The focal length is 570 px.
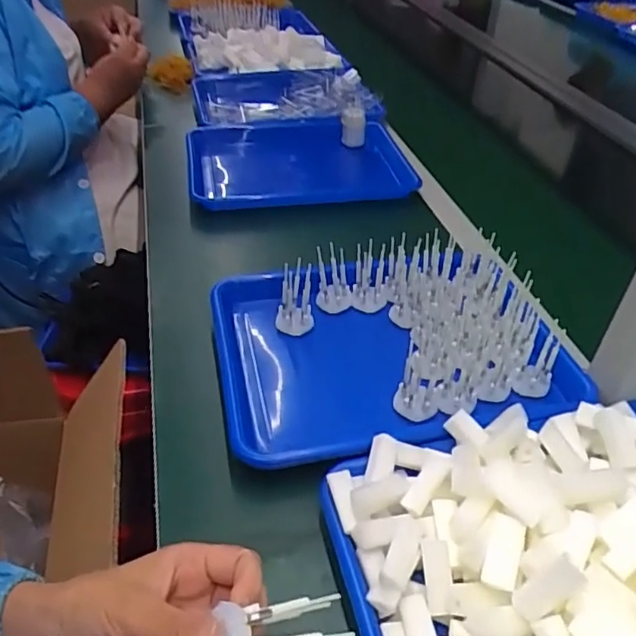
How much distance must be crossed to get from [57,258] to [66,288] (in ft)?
0.201

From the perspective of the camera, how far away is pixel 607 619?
335 millimetres

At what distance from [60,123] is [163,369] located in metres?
0.703

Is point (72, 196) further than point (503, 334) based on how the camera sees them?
Yes

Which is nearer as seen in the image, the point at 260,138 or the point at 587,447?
the point at 587,447

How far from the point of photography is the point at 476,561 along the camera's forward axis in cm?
37.2

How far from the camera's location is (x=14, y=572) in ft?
1.137

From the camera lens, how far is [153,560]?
32.4cm

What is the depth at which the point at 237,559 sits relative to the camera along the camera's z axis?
32.6cm

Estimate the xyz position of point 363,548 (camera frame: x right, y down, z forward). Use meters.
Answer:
(0.031, 0.160, 0.396)

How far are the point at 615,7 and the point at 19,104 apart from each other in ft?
5.822

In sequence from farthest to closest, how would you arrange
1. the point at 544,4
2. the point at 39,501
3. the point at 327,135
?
the point at 544,4 > the point at 327,135 > the point at 39,501

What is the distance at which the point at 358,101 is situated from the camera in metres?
1.036

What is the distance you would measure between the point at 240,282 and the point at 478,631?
404 mm

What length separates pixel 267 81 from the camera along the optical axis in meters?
1.168

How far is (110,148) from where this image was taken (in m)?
1.263

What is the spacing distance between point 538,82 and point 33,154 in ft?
3.588

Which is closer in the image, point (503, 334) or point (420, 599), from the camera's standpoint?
point (420, 599)

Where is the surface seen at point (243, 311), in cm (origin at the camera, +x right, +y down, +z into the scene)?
(-8.4, -0.7, 64.2)

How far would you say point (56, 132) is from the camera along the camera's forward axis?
3.394ft

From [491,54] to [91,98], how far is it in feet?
3.421

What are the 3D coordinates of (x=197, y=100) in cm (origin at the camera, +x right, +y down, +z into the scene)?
(-23.3, -42.2, 110.7)

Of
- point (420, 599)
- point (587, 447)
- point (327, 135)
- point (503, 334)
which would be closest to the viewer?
point (420, 599)
